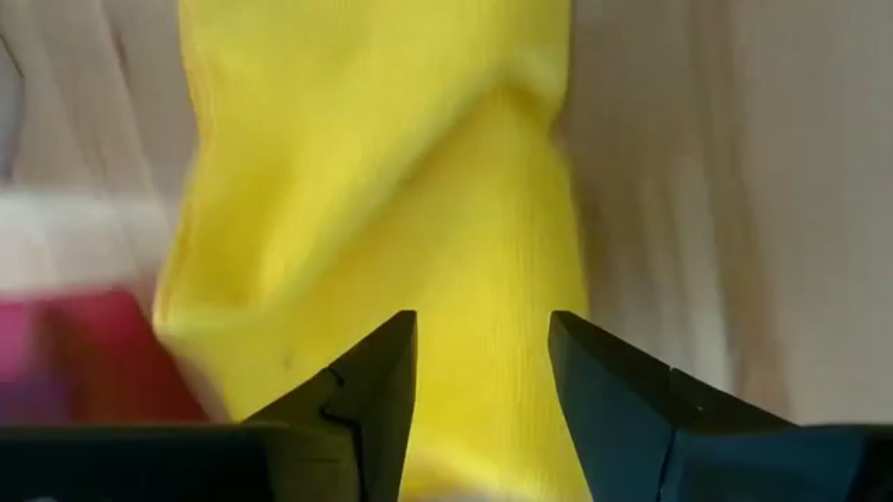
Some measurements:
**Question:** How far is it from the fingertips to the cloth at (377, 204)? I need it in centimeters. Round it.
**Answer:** ~7cm

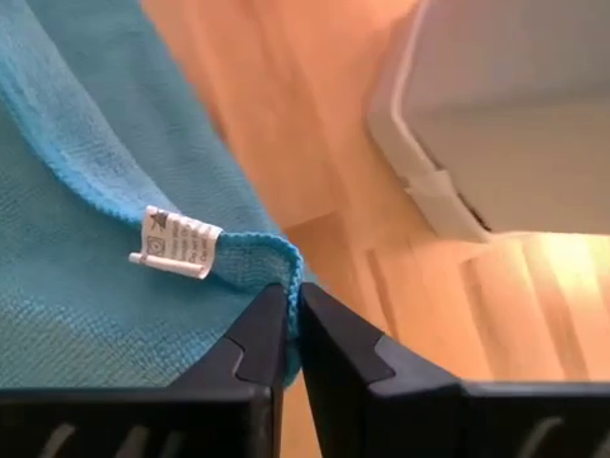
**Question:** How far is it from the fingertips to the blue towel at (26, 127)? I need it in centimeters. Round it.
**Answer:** ~11cm

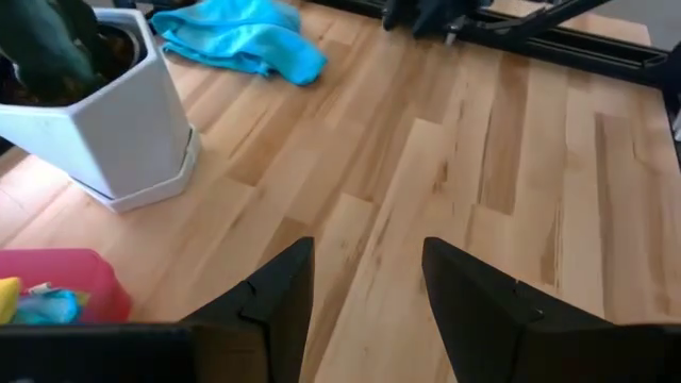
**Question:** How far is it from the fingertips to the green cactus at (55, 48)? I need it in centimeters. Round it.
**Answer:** ~28cm

